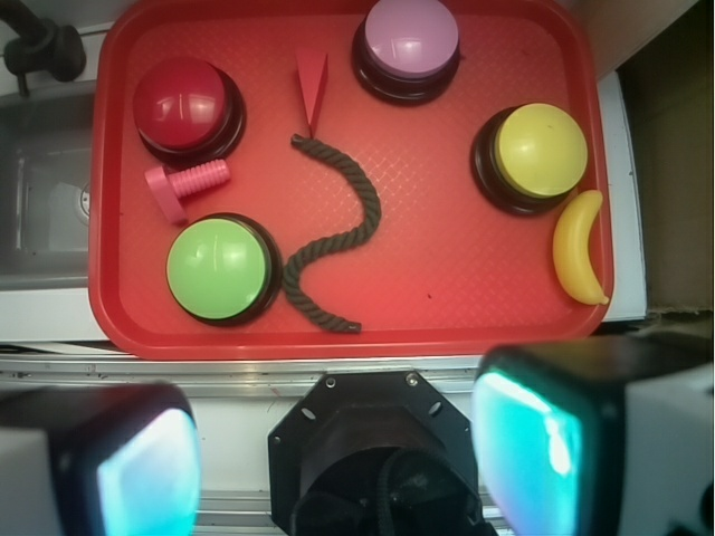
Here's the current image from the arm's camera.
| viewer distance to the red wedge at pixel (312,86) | 26.5cm |
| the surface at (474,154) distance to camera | 28.5cm |
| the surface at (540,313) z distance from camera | 28.7cm |
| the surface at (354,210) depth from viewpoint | 28.9cm |
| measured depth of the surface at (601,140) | 28.4cm |
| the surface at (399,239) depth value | 28.8cm |
